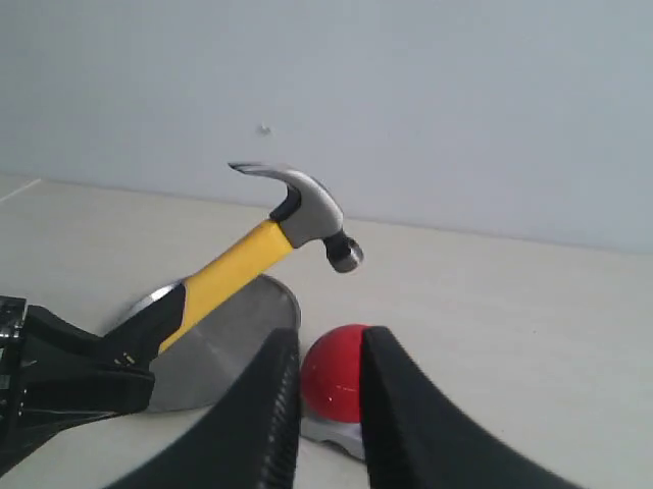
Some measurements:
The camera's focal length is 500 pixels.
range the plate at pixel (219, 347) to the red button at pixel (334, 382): 18 centimeters
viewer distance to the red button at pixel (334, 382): 38 centimeters
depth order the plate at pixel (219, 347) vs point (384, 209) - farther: point (384, 209)
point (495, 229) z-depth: 64 centimeters
